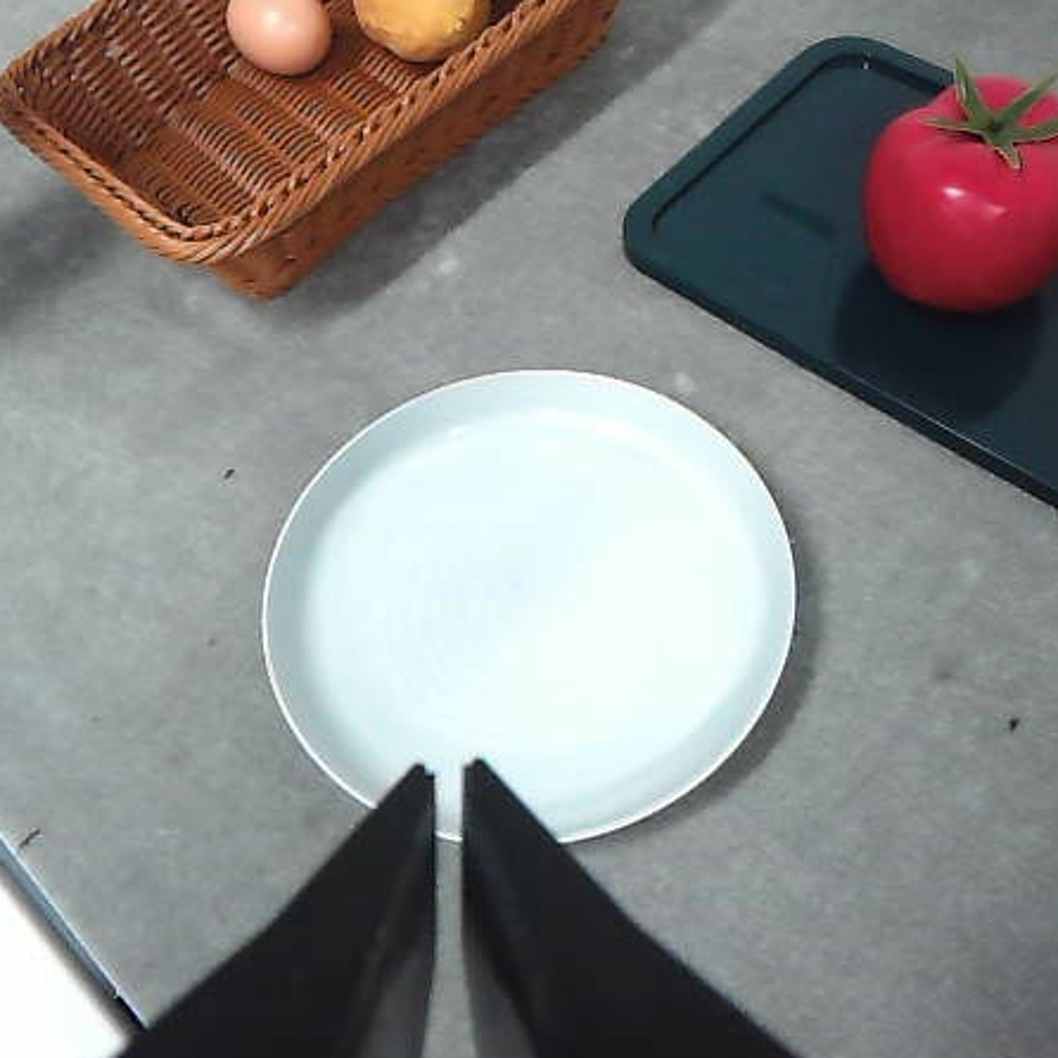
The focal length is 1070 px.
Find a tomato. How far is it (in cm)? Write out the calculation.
Location: (980, 176)
Edges: (958, 308), (1000, 77)
Apparent size = sqrt((1000 - 958)**2 + (308 - 77)**2) = 235 px
True size ~ 8.2 cm
Distance = focal length * true size / apparent size = 1070 * 8.2 / 235 = 37.3 cm
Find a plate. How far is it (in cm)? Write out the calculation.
Location: (532, 577)
Edges: (264, 606), (793, 606)
Apparent size = 793 - 264 = 529 px
True size ~ 18.4 cm
Distance = focal length * true size / apparent size = 1070 * 18.4 / 529 = 37.2 cm
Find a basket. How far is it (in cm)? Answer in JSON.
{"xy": [238, 169], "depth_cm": 53.2}
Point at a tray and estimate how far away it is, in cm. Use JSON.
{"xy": [1054, 390], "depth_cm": 38.7}
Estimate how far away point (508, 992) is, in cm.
8.8
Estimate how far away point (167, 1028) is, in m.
0.07
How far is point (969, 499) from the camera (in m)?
0.38
